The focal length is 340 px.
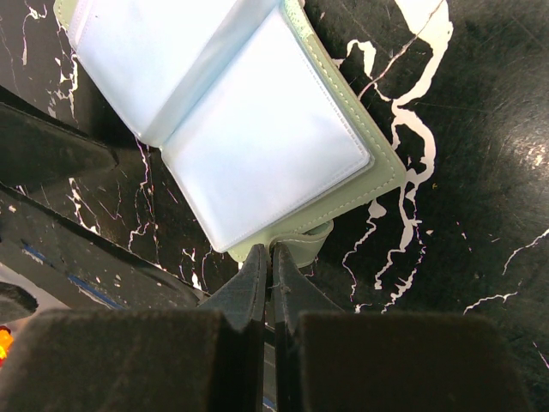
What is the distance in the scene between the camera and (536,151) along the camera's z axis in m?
0.103

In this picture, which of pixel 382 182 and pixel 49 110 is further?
pixel 49 110

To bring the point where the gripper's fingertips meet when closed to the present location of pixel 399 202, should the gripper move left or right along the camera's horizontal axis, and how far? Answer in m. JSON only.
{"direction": "right", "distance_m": 0.050}

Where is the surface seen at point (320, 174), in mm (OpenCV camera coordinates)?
(16, -12, 120)

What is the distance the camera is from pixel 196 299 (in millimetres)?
238

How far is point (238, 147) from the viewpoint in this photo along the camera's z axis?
0.455 ft

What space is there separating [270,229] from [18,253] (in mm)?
360

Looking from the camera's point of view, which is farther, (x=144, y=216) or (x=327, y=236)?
(x=144, y=216)

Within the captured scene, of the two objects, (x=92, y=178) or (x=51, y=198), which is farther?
(x=51, y=198)

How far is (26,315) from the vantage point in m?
0.117

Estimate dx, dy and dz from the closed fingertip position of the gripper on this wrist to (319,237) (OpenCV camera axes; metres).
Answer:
(0.021, -0.008, -0.004)

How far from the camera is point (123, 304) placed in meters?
0.300

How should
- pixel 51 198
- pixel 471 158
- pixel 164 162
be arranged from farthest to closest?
pixel 51 198, pixel 164 162, pixel 471 158

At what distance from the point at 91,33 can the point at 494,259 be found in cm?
19.5

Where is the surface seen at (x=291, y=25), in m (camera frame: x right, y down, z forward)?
(0.005, -0.061, 0.111)

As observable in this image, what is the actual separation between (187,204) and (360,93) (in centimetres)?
11.6

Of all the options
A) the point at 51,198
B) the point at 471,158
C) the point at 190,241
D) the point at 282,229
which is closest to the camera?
the point at 471,158

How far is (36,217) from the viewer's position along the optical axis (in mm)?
310

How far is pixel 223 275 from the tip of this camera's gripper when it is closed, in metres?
0.067

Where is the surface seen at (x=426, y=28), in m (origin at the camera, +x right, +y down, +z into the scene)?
(0.047, -0.056, 0.102)

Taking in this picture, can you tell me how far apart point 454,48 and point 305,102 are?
48 millimetres

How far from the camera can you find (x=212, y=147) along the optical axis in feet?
0.485

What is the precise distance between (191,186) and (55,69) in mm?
119

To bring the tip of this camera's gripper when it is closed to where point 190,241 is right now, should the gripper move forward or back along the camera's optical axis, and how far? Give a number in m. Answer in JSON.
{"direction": "forward", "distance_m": 0.058}

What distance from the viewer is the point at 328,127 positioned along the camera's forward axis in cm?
11.3

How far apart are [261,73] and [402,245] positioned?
0.088 meters

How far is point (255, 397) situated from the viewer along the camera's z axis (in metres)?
0.067
